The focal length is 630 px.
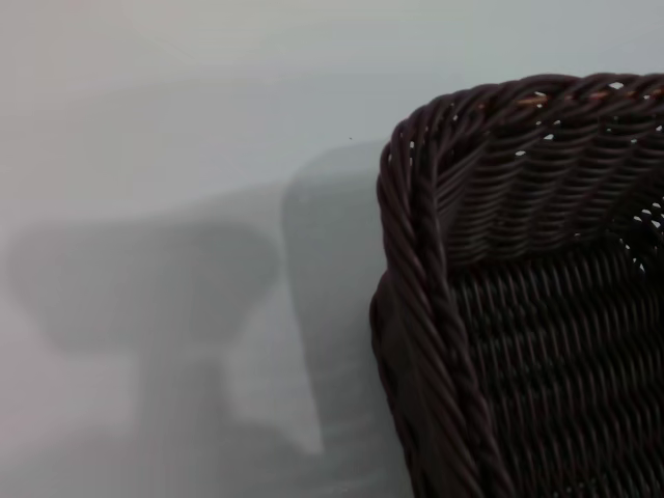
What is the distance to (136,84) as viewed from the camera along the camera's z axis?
0.309 meters

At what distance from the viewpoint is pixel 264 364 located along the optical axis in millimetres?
268

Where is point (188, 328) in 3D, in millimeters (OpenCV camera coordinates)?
(-58, 32, 268)

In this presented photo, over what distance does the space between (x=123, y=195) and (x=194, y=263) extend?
4.5 centimetres

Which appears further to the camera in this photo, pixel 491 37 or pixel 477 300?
pixel 491 37

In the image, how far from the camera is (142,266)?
27.5 centimetres

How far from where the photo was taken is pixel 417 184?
0.193 metres

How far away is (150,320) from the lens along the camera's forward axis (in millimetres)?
266

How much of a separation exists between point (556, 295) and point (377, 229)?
0.291 ft

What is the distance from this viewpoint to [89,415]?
24.9cm

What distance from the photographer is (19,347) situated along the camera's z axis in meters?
0.253

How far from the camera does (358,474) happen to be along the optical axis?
0.852ft

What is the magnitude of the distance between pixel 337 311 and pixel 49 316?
12.0 cm

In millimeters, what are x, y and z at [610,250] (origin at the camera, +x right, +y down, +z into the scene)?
(139, -1, 310)

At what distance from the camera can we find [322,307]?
28.4 cm

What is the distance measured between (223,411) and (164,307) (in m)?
0.051

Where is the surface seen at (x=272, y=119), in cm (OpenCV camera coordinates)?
(-2.6, -6.6, 31.6)

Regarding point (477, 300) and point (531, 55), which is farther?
point (531, 55)

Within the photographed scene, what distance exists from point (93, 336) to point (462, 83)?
22.8cm

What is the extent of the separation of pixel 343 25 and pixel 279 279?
5.96 inches
